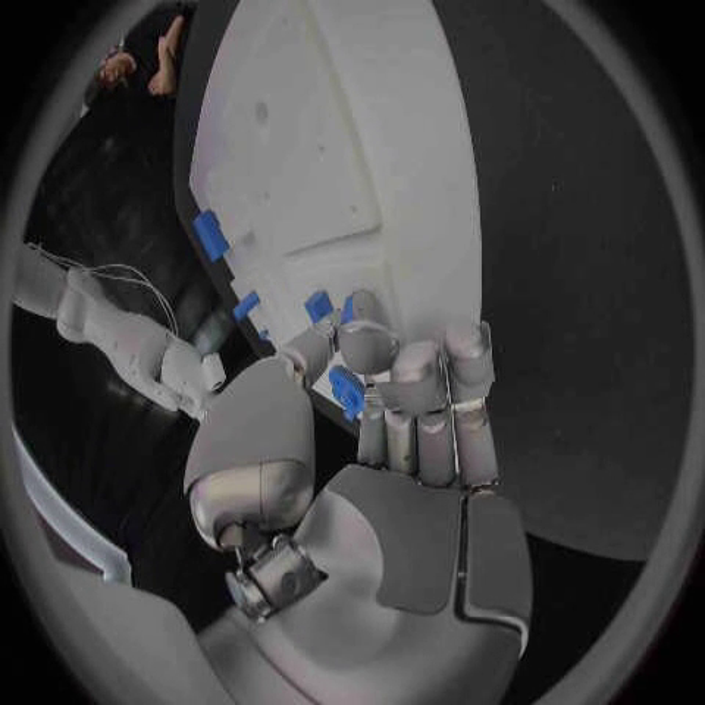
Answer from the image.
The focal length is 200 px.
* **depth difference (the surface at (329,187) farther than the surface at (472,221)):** 21 millimetres
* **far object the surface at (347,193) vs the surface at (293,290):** the surface at (293,290)
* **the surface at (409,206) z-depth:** 84 millimetres
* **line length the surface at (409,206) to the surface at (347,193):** 31 millimetres
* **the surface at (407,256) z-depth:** 101 millimetres
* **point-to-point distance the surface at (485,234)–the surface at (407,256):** 42 millimetres
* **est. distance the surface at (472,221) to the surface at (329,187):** 71 millimetres
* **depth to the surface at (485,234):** 72 millimetres
